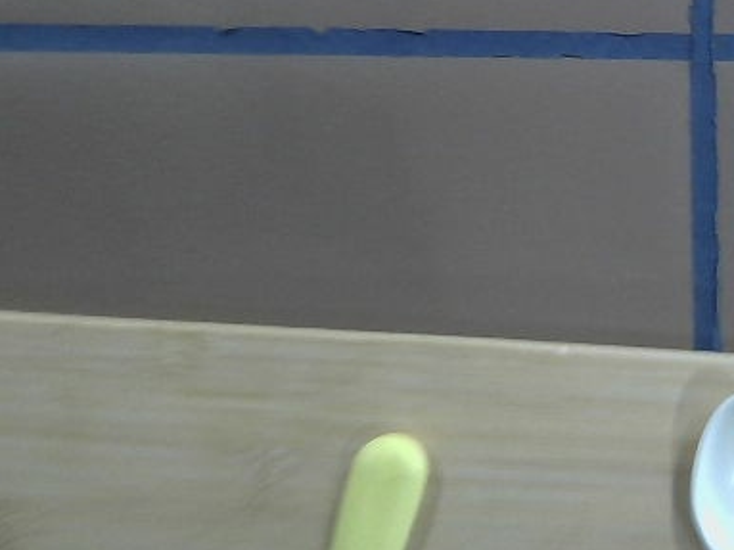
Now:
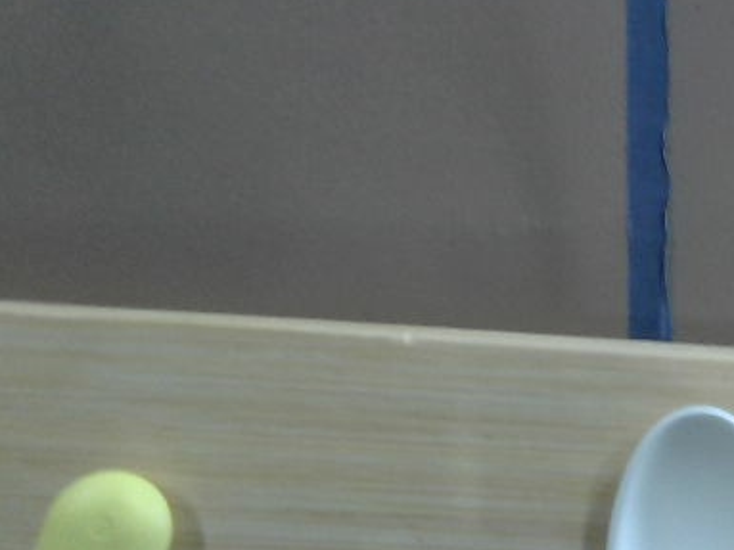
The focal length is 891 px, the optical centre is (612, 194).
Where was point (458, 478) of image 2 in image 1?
[597, 438]
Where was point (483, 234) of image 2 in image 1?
[601, 283]
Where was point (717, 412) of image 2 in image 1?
out of view
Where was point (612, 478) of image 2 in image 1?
[693, 437]
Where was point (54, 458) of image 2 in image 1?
[347, 428]
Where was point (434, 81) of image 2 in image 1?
[567, 183]
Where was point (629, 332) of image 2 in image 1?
[695, 344]
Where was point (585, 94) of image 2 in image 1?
[665, 192]
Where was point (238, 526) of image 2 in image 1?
[463, 468]
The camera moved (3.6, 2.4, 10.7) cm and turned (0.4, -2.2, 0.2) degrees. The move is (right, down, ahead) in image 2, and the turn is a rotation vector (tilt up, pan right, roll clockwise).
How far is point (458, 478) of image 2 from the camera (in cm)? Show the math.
Match in image 1: (597, 438)
Lens distortion: small
Without the rotation = (597, 438) rotated by (-0.4, 2.2, -0.2) degrees = (632, 445)
Shift in x = 632 - 458 = 174 px
Pixels from centre = 632 - 612 = 20 px
Depth = (focal length * move right - pixels from centre * move ahead) / shift = (891 * 3.6 - 20 * 10.7) / 174 = (3207.6 - 214) / 174 = 2993.6 / 174 = 17.2 cm
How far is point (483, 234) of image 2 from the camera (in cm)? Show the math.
Match in image 1: (601, 283)
Lens distortion: small
Without the rotation = (601, 283) rotated by (-0.4, 2.2, -0.2) degrees = (636, 289)
Shift in x = 636 - 483 = 153 px
Pixels from centre = 636 - 612 = 24 px
Depth = (focal length * move right - pixels from centre * move ahead) / shift = (891 * 3.6 - 24 * 10.7) / 153 = (3207.6 - 256.8) / 153 = 2950.8 / 153 = 19.3 cm
